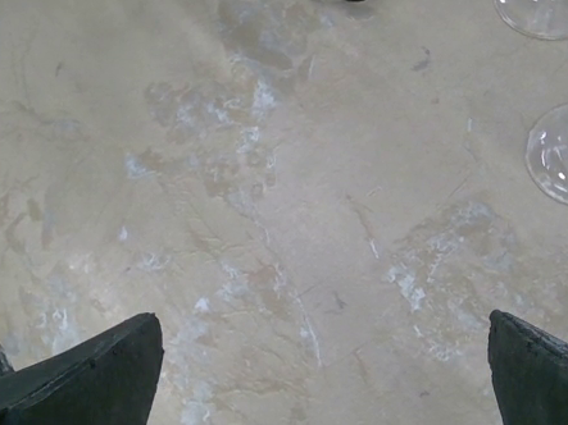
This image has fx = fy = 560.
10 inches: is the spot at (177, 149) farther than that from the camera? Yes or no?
yes
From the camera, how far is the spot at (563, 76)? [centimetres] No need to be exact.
roughly 34 centimetres
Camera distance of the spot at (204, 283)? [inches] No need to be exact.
roughly 14 inches
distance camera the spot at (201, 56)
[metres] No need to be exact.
roughly 0.41 metres
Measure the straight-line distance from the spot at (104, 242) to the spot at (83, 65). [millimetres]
roughly 143 millimetres
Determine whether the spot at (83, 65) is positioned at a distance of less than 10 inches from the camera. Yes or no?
no
